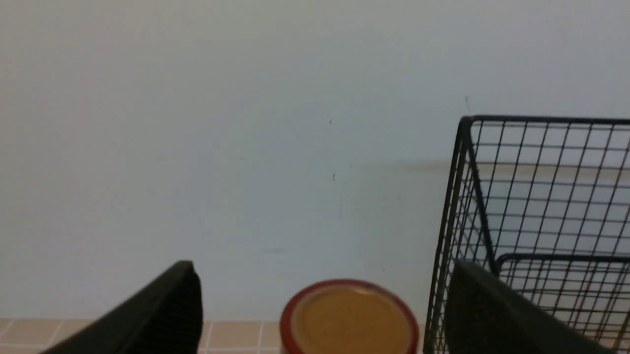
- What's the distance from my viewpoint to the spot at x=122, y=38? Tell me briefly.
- 322 millimeters or so.
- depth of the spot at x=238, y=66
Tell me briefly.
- Close to 330 millimeters.
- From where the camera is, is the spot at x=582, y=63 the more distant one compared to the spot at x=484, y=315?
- Yep.
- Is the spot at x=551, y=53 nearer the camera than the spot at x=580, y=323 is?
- Yep.
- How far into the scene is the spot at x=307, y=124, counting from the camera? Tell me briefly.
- That's 349 millimeters.
